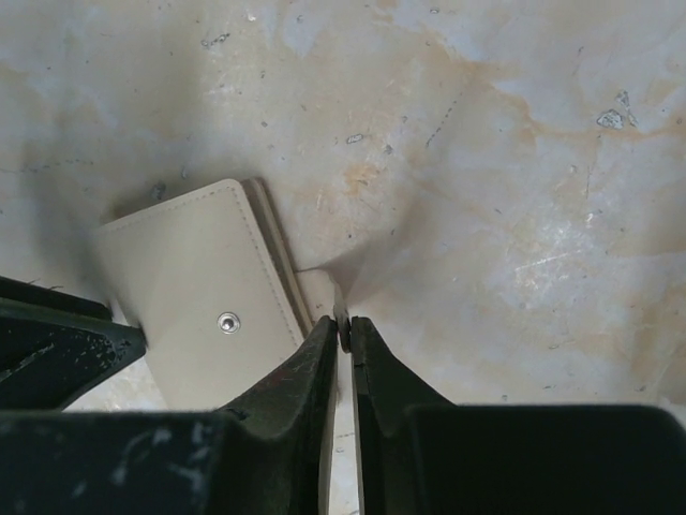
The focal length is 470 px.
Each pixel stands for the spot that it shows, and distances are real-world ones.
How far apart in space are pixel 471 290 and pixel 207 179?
0.370 feet

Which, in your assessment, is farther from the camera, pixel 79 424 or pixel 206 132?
pixel 206 132

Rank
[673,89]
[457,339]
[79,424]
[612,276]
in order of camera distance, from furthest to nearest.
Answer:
[457,339]
[612,276]
[673,89]
[79,424]

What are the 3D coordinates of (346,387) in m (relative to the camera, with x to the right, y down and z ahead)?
(0.002, 0.056, 0.200)

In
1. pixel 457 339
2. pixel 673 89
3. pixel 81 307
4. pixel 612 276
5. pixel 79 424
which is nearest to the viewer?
pixel 79 424

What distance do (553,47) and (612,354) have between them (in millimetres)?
112

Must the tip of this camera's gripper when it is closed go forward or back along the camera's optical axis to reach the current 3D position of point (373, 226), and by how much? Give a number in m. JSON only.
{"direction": "forward", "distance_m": 0.029}

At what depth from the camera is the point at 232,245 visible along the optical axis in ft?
0.571

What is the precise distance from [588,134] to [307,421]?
0.135 m

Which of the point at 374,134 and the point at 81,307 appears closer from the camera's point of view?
the point at 374,134

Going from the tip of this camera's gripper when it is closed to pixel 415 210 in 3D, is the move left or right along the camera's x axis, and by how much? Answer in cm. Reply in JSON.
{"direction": "right", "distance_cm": 2.6}

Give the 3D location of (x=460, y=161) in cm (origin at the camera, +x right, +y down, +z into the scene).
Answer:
(4.2, -3.4, 16.3)

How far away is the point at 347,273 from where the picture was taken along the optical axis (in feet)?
0.608

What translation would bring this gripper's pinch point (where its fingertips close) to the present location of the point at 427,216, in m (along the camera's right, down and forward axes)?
(0.030, -0.037, 0.023)

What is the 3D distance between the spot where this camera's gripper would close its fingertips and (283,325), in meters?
0.040

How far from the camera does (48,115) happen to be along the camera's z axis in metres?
0.196

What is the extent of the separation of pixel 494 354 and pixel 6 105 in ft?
0.746

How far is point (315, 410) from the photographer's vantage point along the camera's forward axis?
0.080 m

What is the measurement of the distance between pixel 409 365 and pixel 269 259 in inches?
2.85

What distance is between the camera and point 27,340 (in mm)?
160

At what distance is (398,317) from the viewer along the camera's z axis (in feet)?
0.610

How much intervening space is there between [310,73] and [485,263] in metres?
0.094

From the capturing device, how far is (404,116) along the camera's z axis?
0.163m

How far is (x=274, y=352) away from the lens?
7.22 inches

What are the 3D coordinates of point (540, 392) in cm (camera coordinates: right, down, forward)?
(7.9, 5.4, 18.1)

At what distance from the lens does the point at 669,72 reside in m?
0.141

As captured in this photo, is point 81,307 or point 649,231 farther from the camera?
point 81,307
